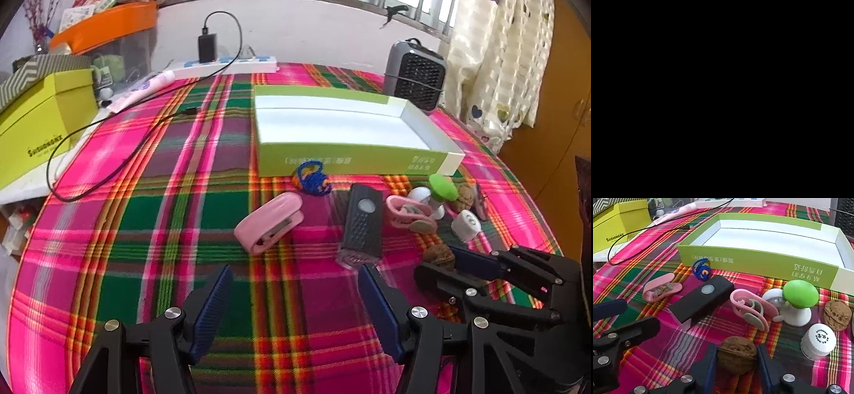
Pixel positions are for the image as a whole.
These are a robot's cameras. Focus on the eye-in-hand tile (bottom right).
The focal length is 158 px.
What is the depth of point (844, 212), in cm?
20.7
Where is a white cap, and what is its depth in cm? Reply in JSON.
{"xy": [818, 339], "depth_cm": 10.8}
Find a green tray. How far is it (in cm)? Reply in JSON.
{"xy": [756, 259], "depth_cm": 17.0}
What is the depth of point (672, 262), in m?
0.230
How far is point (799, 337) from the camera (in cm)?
13.1
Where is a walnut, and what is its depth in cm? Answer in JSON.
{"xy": [736, 355], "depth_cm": 10.3}
